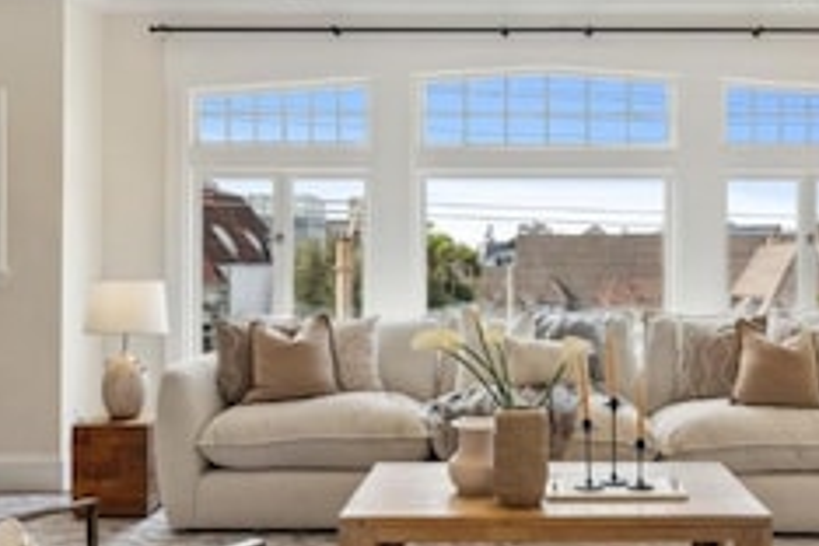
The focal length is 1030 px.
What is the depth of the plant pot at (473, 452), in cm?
334.6
